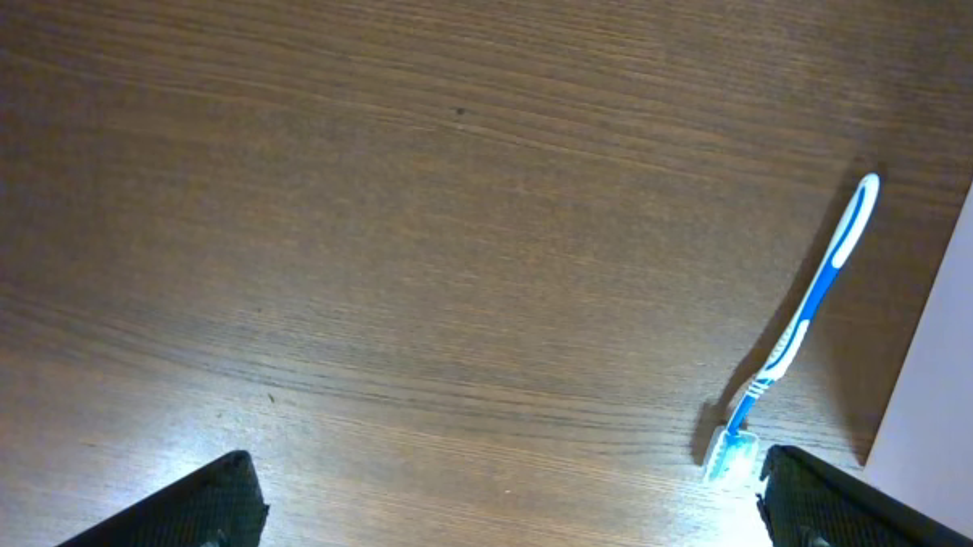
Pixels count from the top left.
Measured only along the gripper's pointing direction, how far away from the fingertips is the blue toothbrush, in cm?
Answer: 16.0
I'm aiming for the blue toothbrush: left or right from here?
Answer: right
